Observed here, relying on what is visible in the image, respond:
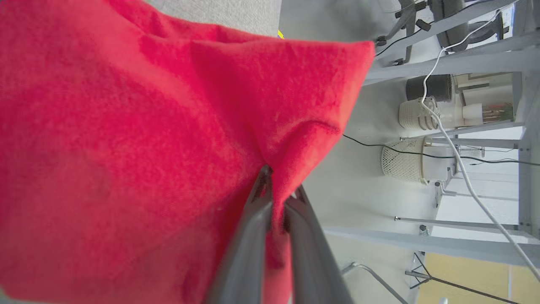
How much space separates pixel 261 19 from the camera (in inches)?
8.96

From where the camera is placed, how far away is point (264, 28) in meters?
0.229

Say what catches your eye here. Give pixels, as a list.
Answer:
- pale woven basket [405,158]
